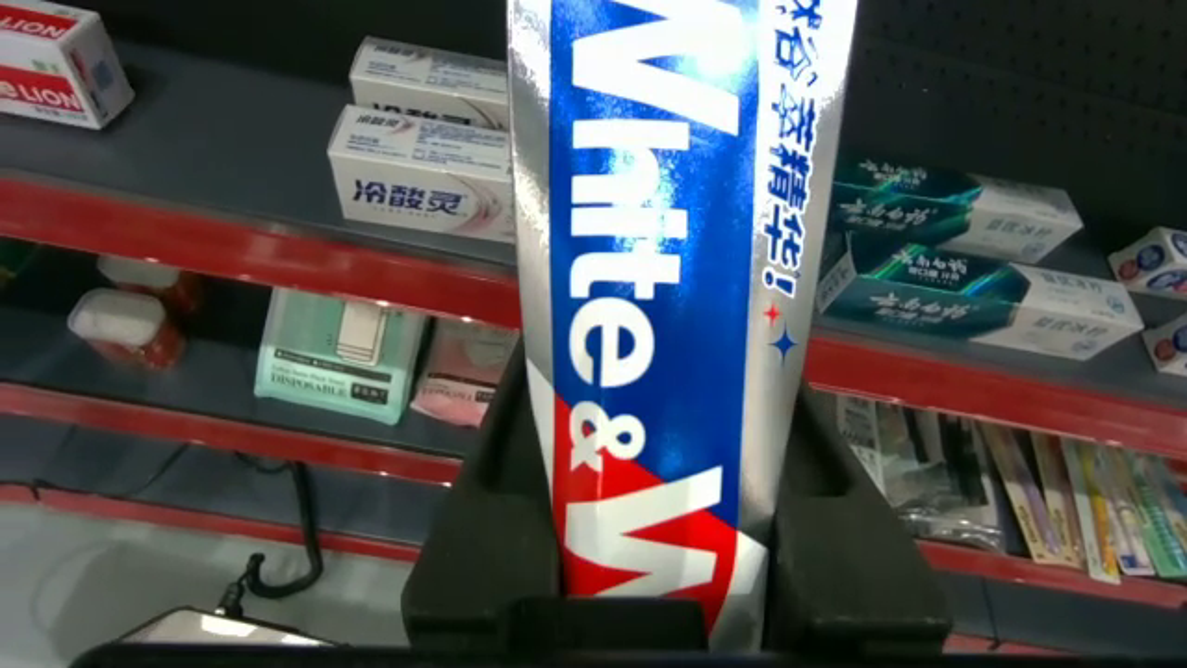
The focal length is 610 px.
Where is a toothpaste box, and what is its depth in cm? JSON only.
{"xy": [909, 286], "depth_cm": 39.5}
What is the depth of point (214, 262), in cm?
39.2
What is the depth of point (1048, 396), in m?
0.43
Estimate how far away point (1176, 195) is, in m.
0.58
